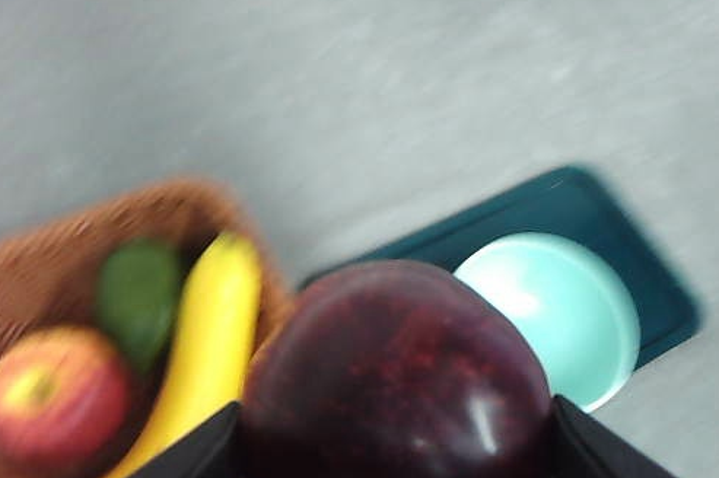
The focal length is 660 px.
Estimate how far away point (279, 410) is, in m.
0.11
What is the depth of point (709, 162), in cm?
56.6
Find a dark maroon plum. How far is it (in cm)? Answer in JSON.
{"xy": [395, 424], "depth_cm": 10.2}
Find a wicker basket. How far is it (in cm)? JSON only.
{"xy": [9, 287], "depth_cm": 39.1}
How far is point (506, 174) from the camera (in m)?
0.54
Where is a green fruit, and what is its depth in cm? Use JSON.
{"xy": [142, 299], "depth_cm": 38.4}
